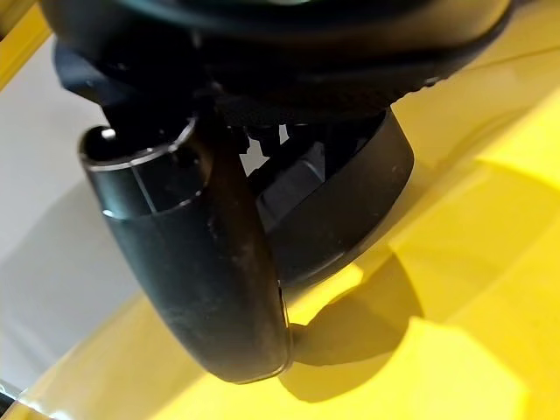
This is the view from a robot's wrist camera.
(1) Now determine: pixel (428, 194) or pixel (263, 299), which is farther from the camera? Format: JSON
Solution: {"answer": "pixel (428, 194)"}
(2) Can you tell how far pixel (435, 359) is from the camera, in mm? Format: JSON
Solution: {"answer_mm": 82}
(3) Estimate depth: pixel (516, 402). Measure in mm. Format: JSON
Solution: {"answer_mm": 68}
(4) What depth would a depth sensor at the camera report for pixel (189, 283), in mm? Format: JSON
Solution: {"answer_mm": 66}
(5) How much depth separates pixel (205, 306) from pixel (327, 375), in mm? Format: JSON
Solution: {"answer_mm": 25}
